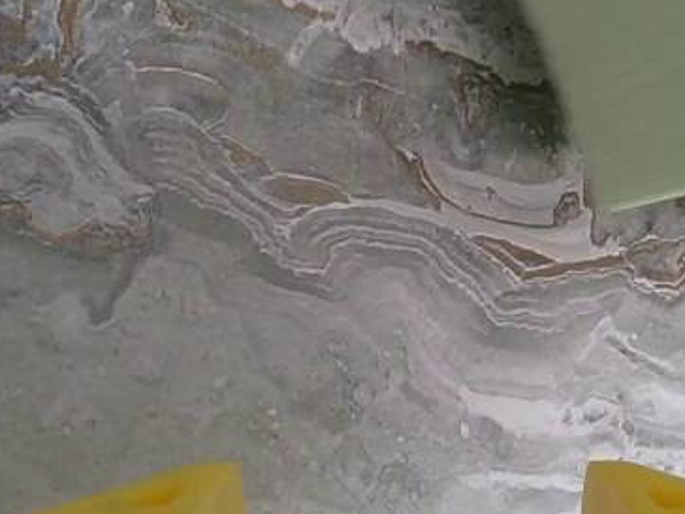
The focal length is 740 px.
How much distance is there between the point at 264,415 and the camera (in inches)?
5.14

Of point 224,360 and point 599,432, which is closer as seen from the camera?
point 224,360

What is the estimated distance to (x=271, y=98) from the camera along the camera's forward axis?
138 mm

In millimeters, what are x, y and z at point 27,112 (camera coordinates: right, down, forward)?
(-49, -23, 119)

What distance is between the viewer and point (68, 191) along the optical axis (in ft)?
0.40

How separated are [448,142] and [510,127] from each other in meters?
0.02

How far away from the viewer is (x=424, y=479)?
14.3 centimetres

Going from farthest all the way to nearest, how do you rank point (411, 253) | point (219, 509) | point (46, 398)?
point (411, 253) → point (46, 398) → point (219, 509)

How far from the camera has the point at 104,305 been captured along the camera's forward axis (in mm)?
121

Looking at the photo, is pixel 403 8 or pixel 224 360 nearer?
pixel 224 360

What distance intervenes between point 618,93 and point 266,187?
66 mm

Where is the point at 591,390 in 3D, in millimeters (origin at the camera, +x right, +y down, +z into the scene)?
(57, 30, 164)

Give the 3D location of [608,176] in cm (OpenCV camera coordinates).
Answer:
(5.1, -1.6, 13.8)

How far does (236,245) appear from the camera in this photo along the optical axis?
0.13 meters

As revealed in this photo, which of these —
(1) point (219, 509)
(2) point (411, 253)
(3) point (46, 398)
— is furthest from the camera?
(2) point (411, 253)

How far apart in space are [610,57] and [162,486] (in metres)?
0.10

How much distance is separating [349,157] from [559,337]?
0.06 meters

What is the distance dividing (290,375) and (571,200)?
7.9cm

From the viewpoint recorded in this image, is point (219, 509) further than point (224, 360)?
No

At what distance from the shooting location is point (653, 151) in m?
0.13

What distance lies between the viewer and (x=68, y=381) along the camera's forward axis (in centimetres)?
11.8

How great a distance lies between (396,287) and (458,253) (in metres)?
0.02

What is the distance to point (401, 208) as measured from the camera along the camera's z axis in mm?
148
